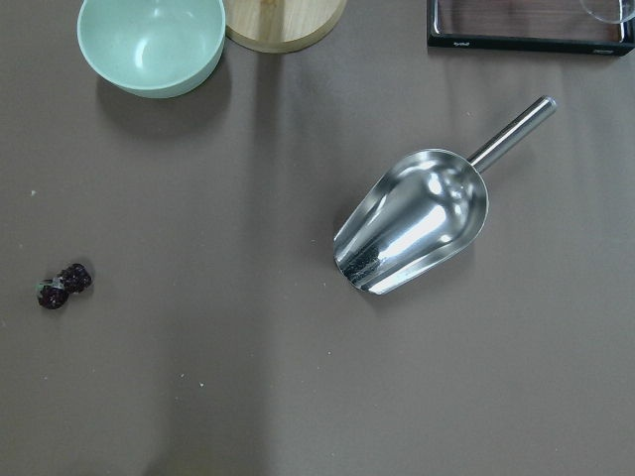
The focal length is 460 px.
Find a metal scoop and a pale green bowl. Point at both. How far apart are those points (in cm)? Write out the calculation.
Metal scoop: pixel (424, 210), depth ≈ 42.1 cm
Pale green bowl: pixel (155, 49), depth ≈ 46.5 cm
Gap across the image ≈ 31.1 cm
Depth gap = 46.5 - 42.1 = 4.4 cm
Distance = √(gap across the image² + depth gap²) = √(31.1² + 4.4²) = 31.4 cm
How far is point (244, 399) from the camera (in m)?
0.412
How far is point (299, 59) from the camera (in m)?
0.473
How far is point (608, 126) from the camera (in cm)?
46.4
